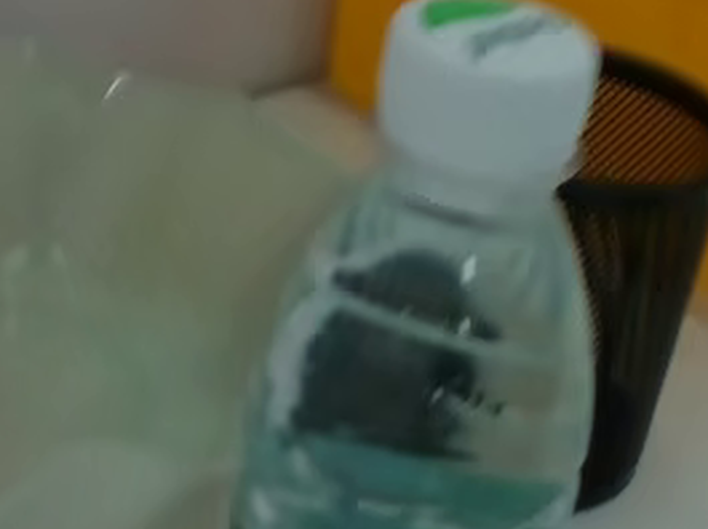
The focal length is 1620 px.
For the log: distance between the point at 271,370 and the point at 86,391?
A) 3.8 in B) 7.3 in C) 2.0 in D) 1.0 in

B)

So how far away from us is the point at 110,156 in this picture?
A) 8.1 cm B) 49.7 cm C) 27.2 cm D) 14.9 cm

B)

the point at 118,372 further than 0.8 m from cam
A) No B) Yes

A)

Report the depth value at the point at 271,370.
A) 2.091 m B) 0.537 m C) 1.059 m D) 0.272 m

D)

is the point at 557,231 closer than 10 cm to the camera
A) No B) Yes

A)

